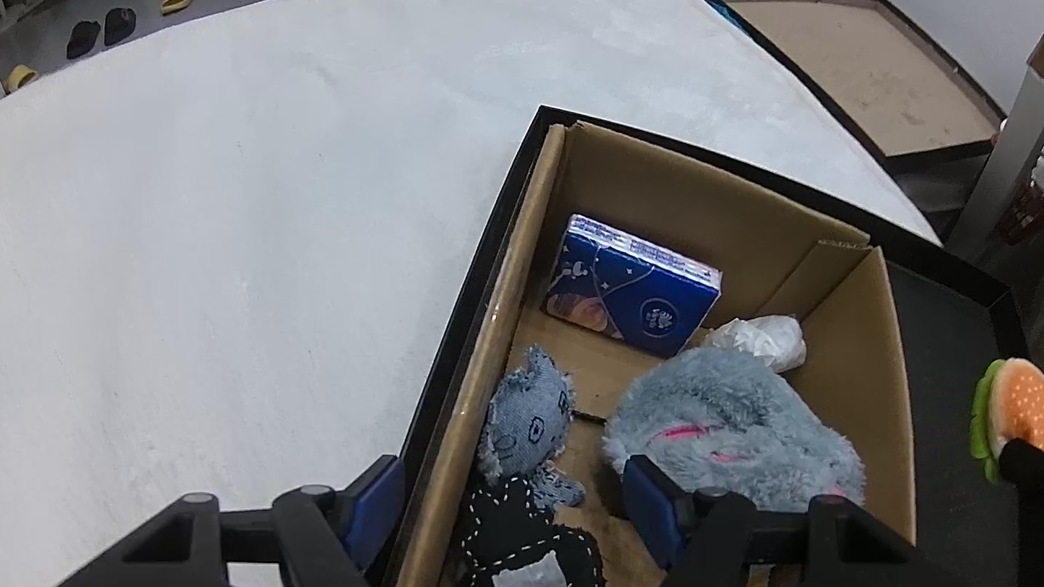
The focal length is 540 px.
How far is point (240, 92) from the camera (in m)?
0.366
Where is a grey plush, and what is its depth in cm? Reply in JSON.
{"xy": [712, 417], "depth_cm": 18.1}
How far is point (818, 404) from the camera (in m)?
0.208
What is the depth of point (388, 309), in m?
0.267
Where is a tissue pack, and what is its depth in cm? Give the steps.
Pixel: (616, 284)
Edges: (556, 261), (704, 317)
Size in the image = sqrt((704 - 556)^2 + (317 - 261)^2) = 158 px
Physical size ≈ 6.9 cm
Depth = focal length * physical size / size in the image = 540 * 6.9 / 158 = 23.6 cm
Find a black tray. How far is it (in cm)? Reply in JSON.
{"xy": [969, 326], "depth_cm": 30.7}
